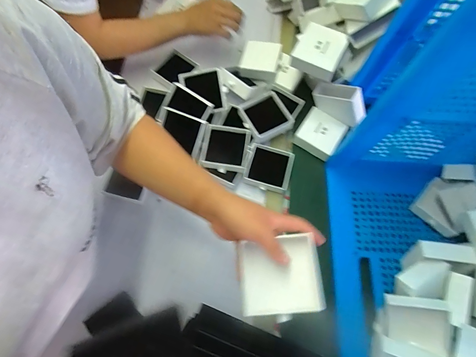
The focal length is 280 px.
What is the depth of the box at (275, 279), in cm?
34.5
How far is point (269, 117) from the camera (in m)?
0.632
